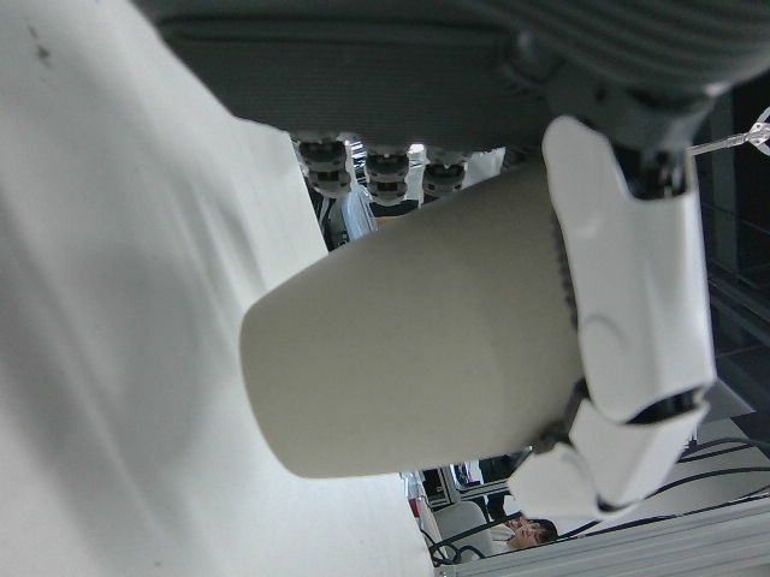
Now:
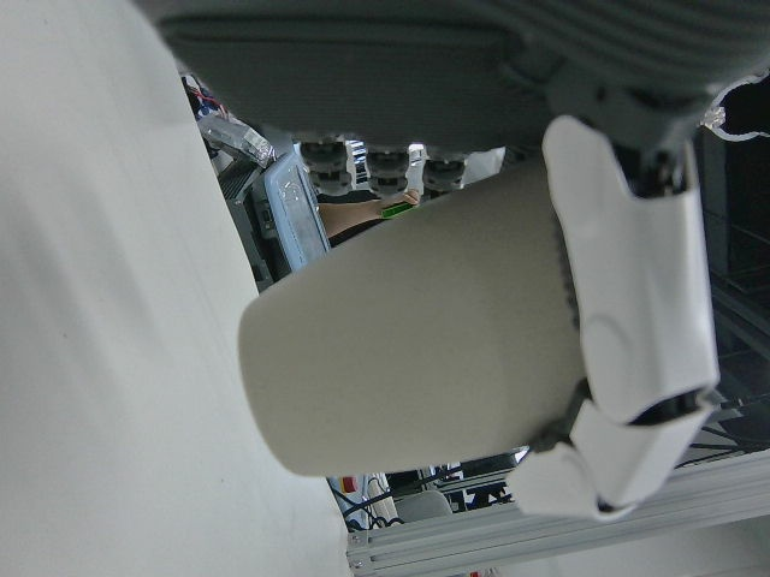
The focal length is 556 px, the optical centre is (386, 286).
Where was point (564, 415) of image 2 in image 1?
on the gripper
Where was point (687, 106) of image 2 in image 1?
on the gripper
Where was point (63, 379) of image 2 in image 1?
[264, 472]
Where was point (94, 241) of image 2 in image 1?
hidden
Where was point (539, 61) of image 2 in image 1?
on the gripper
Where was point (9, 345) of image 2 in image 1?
[230, 448]
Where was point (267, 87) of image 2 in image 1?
on the gripper
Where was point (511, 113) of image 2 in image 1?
on the gripper
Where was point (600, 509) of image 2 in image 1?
on the gripper
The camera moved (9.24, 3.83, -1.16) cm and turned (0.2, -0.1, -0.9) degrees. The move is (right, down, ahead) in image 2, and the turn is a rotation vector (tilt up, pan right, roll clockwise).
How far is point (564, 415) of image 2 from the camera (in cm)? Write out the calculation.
In image 1: it moves with the camera, so can't triangulate
Estimated depth ≈ 10.0 cm
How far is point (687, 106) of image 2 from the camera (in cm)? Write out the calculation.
In image 1: it moves with the camera, so can't triangulate
Estimated depth ≈ 6.3 cm
